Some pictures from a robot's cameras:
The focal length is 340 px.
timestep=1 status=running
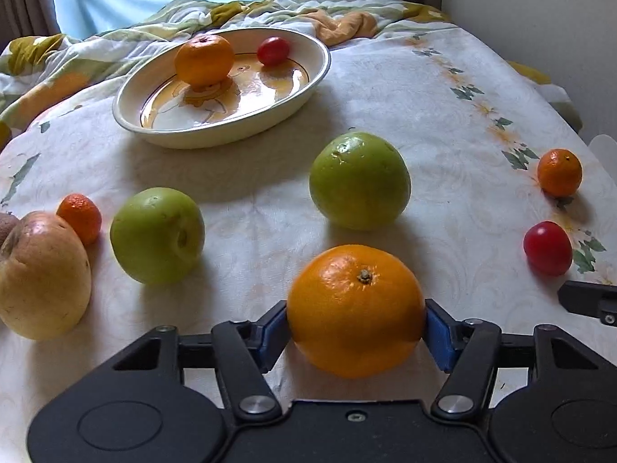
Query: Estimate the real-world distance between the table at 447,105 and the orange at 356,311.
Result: Approximately 0.235 m.
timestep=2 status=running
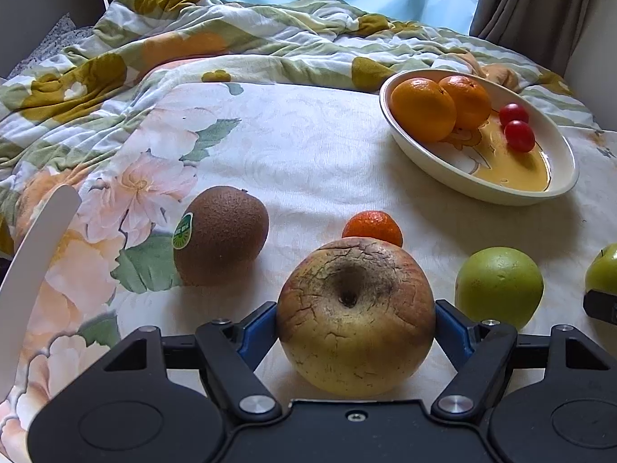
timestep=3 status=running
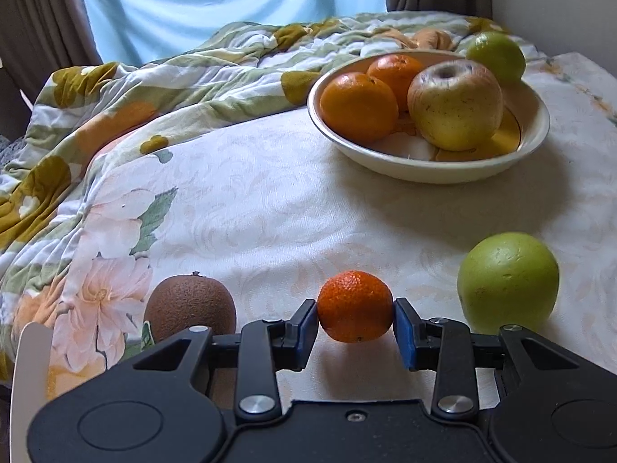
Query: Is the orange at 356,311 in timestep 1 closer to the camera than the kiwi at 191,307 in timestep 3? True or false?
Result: True.
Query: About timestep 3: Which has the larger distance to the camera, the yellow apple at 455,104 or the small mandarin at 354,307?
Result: The yellow apple.
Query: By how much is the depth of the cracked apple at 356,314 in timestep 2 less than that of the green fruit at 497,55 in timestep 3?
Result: 0.120 m.
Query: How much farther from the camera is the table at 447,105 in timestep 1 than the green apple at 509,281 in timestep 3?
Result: 0.153 m.
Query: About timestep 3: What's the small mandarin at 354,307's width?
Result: Approximately 0.031 m.
